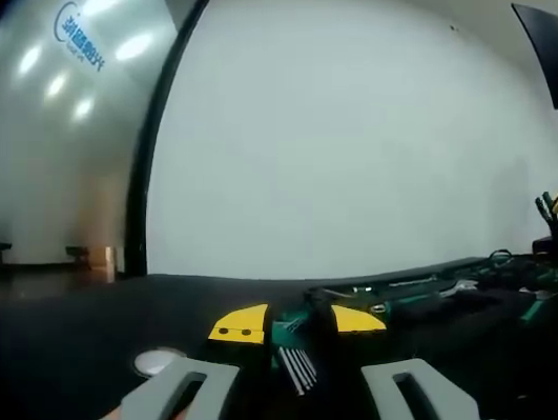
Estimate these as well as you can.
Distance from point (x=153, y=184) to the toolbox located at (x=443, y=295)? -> 78.9 centimetres
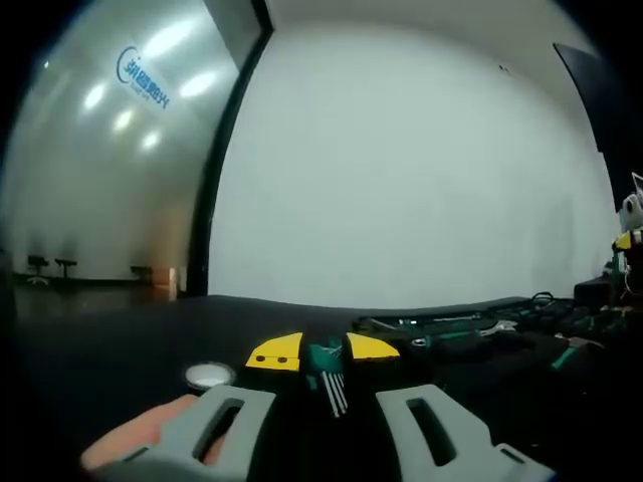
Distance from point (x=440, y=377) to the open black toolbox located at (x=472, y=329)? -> 17.3 centimetres
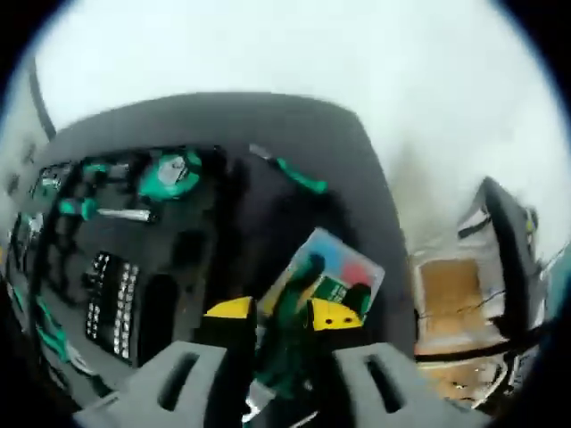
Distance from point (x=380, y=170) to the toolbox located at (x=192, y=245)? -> 25.3 centimetres
